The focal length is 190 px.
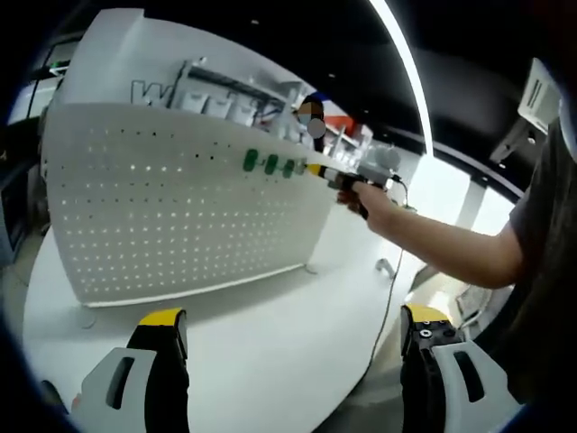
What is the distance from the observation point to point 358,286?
0.650 m

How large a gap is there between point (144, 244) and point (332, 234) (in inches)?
36.98

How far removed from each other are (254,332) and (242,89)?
2.840 m

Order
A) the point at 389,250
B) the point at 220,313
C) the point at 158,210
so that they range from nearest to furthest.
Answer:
the point at 158,210, the point at 220,313, the point at 389,250

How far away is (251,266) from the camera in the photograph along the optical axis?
19.18 inches

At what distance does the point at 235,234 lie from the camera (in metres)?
0.398

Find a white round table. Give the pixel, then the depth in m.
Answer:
(270,352), 0.318 m

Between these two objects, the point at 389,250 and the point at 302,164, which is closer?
the point at 302,164

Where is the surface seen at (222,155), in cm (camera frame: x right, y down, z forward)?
(-11.6, -11.0, 29.6)

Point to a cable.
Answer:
(389, 298)

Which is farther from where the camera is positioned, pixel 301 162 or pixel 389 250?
pixel 389 250

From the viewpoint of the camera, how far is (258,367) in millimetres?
276

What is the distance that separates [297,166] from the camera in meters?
0.429

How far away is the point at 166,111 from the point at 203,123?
0.065 meters

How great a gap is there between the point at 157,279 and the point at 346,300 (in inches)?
20.75

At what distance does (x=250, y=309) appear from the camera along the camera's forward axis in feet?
1.347

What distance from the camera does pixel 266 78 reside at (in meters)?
2.456

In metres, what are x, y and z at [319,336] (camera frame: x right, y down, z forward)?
(0.067, 0.273, 0.394)

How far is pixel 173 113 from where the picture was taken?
20.6 cm

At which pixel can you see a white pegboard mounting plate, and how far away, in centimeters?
[180, 207], 28.7 centimeters
